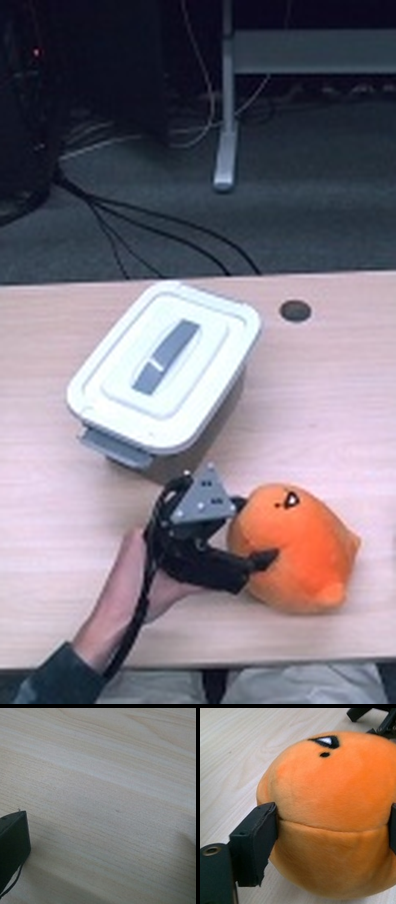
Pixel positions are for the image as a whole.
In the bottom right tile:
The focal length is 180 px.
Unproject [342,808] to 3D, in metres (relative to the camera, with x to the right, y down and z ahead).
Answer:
(0.024, 0.001, 0.093)

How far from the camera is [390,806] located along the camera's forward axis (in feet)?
0.278

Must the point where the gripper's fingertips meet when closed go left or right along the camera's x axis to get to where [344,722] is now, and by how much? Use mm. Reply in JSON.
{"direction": "right", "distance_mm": 65}

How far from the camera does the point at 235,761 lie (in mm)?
264

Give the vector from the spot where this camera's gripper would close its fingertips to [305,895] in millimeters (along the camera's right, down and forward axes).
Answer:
(-14, 72, 46)

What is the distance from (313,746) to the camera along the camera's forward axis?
9.8 centimetres

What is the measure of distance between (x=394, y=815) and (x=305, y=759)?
0.173 feet

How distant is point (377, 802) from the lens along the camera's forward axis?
82 mm

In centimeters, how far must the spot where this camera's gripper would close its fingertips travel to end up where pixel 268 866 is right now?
9.4

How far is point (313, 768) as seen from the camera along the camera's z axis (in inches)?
3.60

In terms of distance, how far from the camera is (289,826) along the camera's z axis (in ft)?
0.288

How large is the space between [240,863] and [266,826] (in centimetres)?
1.8

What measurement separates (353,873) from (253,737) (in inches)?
10.92

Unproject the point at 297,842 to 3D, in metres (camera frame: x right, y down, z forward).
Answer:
(0.000, 0.018, 0.087)

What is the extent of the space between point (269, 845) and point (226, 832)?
0.130m

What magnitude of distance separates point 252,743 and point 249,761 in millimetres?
43

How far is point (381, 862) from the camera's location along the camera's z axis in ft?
0.279

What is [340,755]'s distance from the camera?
98 millimetres

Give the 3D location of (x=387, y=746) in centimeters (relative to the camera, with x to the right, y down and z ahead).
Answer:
(5.3, -3.5, 10.0)

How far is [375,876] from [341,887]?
1.8 centimetres

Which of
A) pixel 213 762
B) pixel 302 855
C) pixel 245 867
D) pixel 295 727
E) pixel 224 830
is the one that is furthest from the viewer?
pixel 295 727

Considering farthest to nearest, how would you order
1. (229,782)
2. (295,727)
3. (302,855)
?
(295,727) → (229,782) → (302,855)

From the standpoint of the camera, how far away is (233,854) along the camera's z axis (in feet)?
0.229

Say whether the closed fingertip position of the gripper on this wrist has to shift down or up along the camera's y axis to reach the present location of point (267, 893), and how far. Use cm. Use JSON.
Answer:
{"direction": "down", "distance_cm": 7.1}

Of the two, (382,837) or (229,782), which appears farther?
(229,782)

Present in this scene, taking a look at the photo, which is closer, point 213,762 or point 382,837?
point 382,837

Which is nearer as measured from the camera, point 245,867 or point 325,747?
point 245,867
